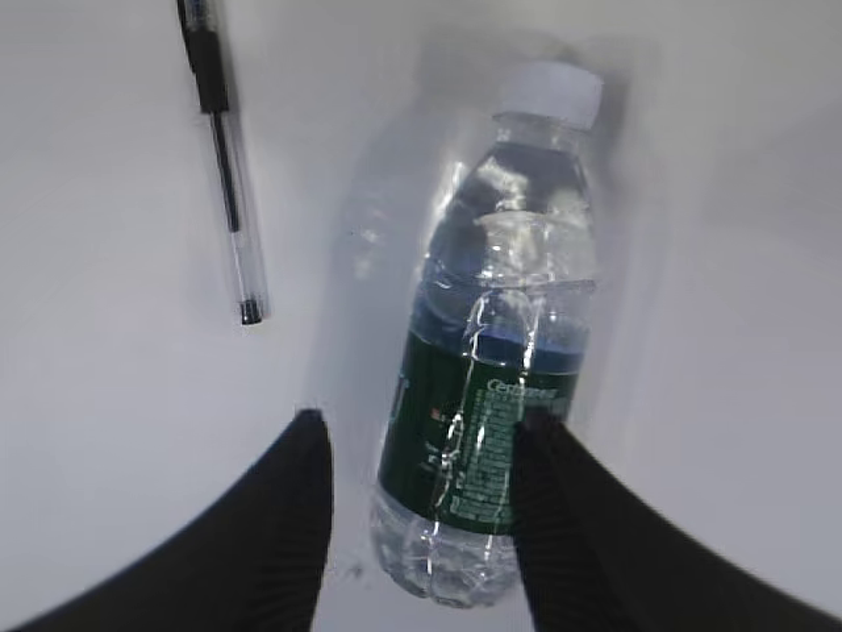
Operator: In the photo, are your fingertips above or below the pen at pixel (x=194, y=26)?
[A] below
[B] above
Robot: A
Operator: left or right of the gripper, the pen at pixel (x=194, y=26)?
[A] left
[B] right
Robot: A
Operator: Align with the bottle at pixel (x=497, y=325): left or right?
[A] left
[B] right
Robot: B
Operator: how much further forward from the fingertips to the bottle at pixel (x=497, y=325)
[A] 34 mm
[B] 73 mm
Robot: B
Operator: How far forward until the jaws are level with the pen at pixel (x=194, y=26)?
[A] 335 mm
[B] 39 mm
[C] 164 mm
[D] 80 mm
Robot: C
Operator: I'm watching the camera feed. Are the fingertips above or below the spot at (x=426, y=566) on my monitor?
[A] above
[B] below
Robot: A
